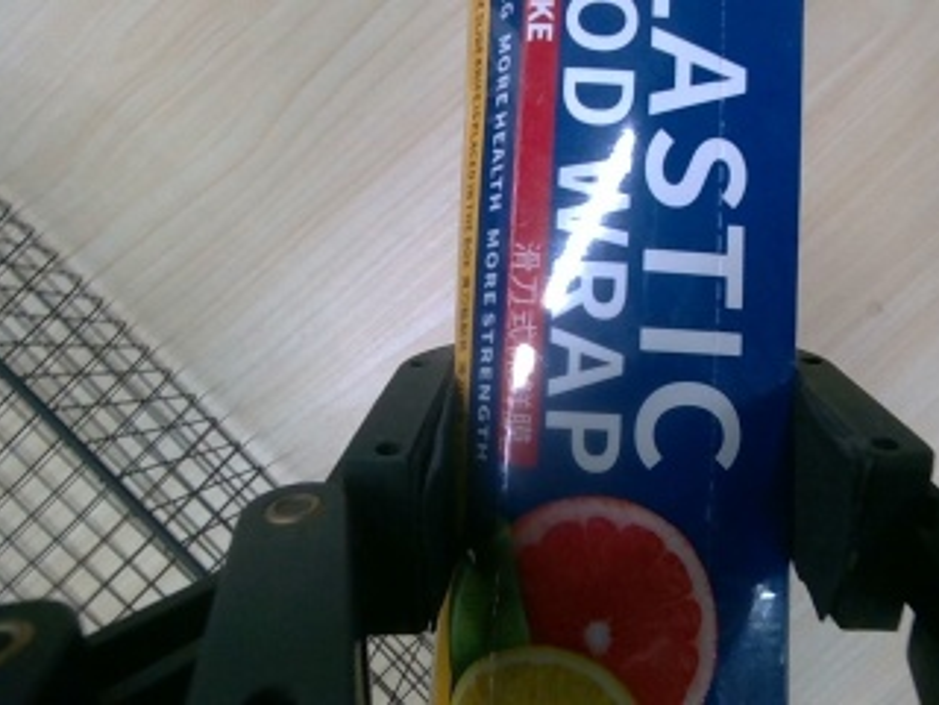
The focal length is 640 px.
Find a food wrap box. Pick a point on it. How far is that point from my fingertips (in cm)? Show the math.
Where the fingertips would meet: pixel (603, 395), depth ≈ 11.4 cm
Food wrap box: pixel (614, 603), depth ≈ 8.1 cm
Forward = object depth − fingertip depth = 8.1 − 11.4 = -3.3 cm
Right of the fingertips ≈ -0.1 cm
Down from the fingertips ≈ 2.4 cm
Distance = √(forward² + right² + down²) = √((-3.3)² + (-0.1)² + 2.4²) = 4.1 cm
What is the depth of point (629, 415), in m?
0.084
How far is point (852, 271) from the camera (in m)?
0.249
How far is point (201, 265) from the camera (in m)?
0.253
